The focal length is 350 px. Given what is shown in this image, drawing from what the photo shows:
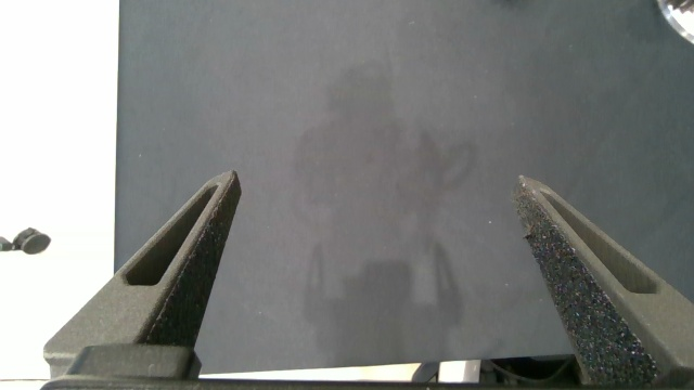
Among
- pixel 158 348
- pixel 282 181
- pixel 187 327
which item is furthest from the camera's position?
pixel 282 181

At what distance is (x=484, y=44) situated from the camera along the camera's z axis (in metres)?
0.330

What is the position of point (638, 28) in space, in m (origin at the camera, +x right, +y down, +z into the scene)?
(0.266, -0.152, 0.318)

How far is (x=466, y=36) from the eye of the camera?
0.333m

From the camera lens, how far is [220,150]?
0.337 metres

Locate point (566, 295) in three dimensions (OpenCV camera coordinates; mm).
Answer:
(59, 27, 94)

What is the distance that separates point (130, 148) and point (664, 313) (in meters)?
0.397

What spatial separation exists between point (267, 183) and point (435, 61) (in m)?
0.196

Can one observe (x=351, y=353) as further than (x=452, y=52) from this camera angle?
No

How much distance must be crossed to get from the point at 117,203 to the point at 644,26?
1.706ft

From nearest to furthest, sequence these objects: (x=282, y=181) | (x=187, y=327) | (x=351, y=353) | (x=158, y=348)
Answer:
(x=158, y=348) < (x=187, y=327) < (x=351, y=353) < (x=282, y=181)

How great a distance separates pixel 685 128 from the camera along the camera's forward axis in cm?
30.2

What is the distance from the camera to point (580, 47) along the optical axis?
0.321 m

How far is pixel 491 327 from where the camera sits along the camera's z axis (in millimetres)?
294

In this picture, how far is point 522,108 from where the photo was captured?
0.318 metres

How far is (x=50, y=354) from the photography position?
2.42 inches

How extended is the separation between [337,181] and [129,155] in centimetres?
20.9

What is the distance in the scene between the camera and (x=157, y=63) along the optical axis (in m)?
0.356

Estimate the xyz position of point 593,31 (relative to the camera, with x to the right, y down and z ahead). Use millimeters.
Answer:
(228, -151, 322)

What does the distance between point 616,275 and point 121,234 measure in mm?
376

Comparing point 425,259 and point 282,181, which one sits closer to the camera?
point 425,259

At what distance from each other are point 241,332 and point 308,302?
0.066 m

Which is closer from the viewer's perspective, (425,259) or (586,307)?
(586,307)
